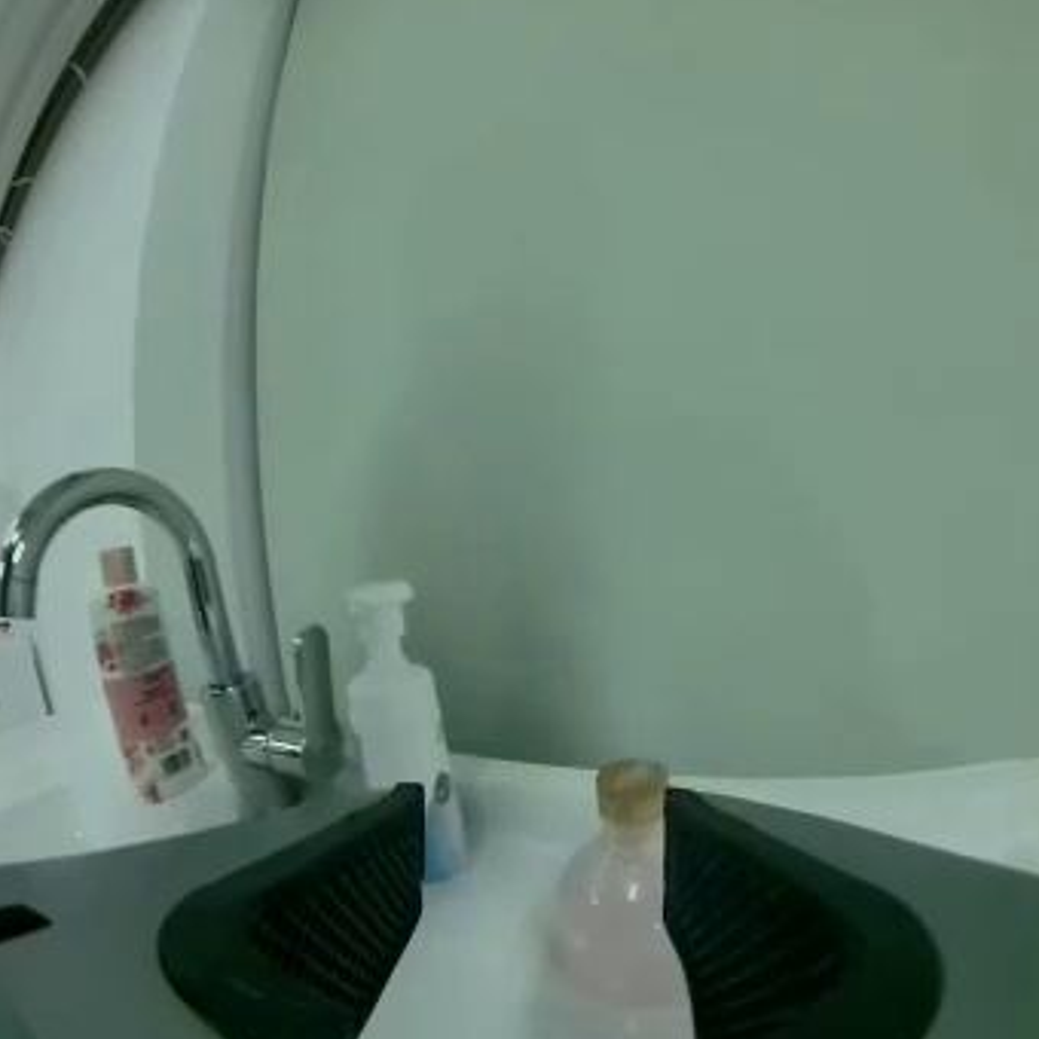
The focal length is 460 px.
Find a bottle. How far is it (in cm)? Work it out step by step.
Pixel: (392, 695)
Opposite edges: (358, 742), (442, 724)
Span in the image = sqrt((442 - 358)^2 + (742 - 724)^2) = 86 px
True span: about 4.3 cm
Distance = focal length * true span / span in the image = 460 * 4.3 / 86 = 23.0 cm
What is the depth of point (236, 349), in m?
0.55
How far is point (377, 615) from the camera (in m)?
0.22
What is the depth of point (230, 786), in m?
0.33
